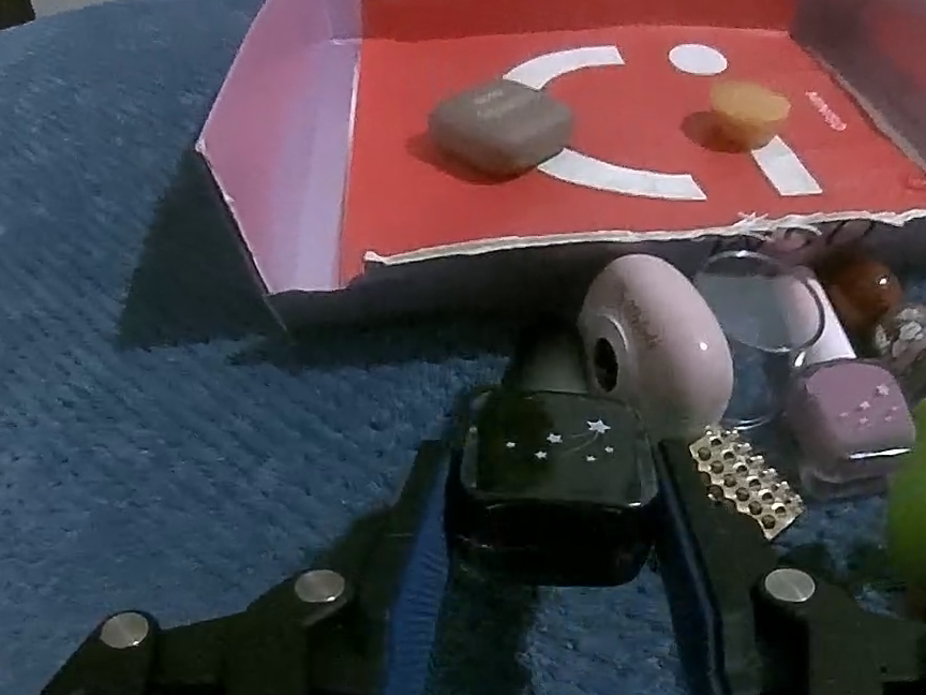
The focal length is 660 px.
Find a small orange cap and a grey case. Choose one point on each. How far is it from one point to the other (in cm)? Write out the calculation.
Small orange cap: pixel (749, 111), depth ≈ 27.8 cm
Grey case: pixel (499, 127), depth ≈ 24.8 cm
Offset in the image plane ≈ 11.0 cm
Depth offset = 27.8 − 24.8 = 3.0 cm
Total distance = √(offset in the image plane² + depth offset²) = √(11.0² + 3.0²) = 11.4 cm
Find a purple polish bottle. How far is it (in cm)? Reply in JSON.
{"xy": [851, 427], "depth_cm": 16.0}
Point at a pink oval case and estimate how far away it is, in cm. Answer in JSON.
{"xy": [658, 341], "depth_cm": 15.0}
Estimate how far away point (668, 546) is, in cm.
9.8
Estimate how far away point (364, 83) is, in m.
0.304
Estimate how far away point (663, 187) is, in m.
0.257
